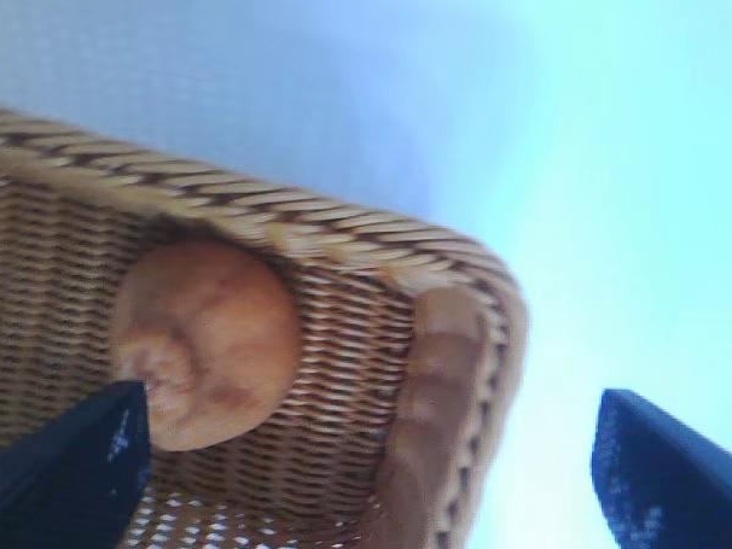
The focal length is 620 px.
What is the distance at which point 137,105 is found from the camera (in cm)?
27.9

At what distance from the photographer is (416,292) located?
26.7 centimetres

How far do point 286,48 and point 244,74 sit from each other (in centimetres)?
2.2

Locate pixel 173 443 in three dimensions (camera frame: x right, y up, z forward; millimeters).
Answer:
(-76, -67, 244)

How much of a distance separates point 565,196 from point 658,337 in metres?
0.075

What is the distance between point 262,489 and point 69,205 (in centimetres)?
16.0

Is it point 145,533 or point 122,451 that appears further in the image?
point 145,533

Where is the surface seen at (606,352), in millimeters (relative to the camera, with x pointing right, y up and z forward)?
(108, -35, 272)

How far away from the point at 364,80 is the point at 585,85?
0.316 ft

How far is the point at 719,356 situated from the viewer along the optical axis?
26.9 cm

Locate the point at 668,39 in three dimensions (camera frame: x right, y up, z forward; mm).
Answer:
(130, 101, 259)

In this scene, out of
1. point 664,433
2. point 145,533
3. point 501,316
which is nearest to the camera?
point 664,433

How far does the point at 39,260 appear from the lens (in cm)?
28.8

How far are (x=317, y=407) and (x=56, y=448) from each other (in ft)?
0.677

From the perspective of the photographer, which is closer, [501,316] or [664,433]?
[664,433]

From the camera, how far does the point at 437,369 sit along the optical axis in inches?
9.81

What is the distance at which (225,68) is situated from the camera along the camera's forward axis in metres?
0.273

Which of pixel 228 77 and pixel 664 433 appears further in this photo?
pixel 228 77

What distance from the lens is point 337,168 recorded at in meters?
0.276

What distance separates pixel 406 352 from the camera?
282 mm

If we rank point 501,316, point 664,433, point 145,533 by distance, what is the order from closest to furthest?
1. point 664,433
2. point 501,316
3. point 145,533

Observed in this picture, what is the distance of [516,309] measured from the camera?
204mm
